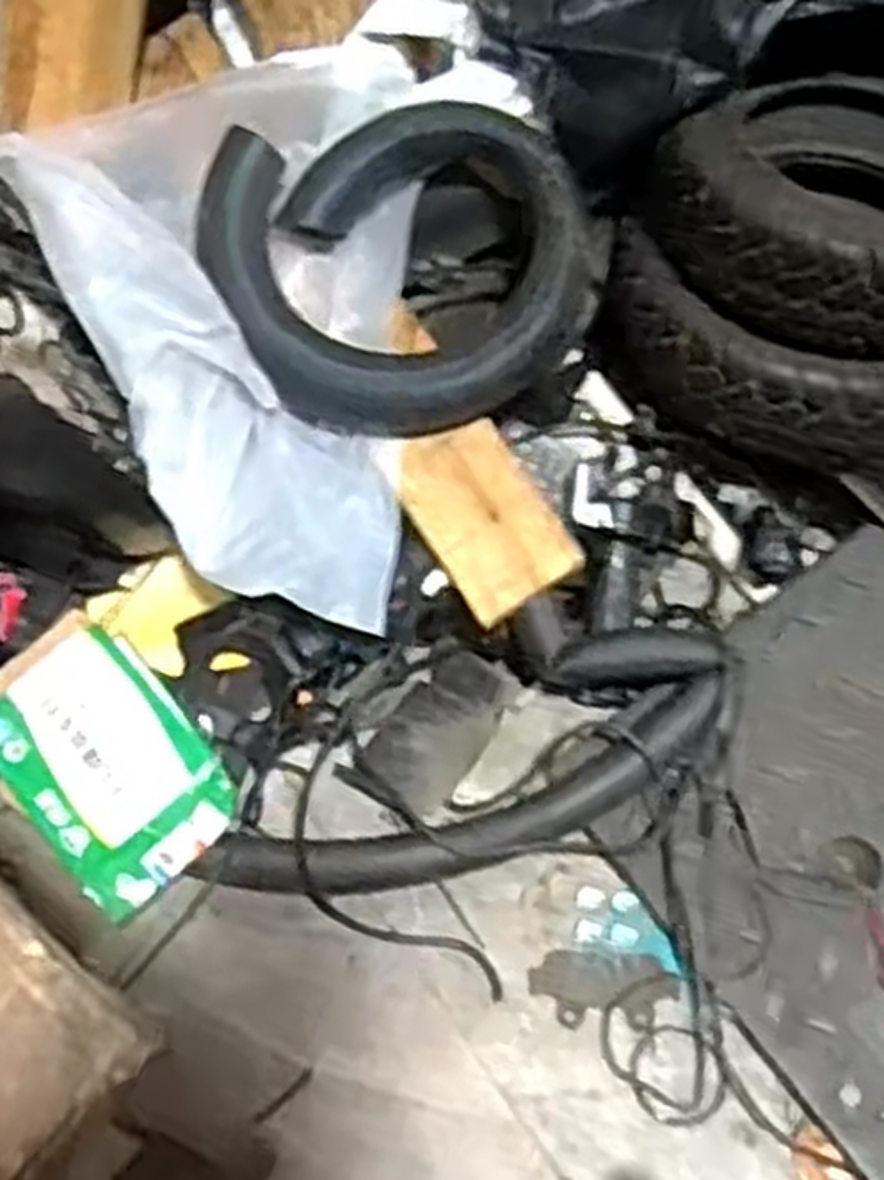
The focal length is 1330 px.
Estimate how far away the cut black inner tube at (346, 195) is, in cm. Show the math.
Opposite edges: (202, 269), (597, 272)
Actual size: about 22.9 cm
Size in pixels = sqrt((597 - 202)^2 + (272 - 269)^2) = 395 px
Distance from the camera = focal length * actual size / size in pixels = 1330 * 22.9 / 395 = 77.1 cm
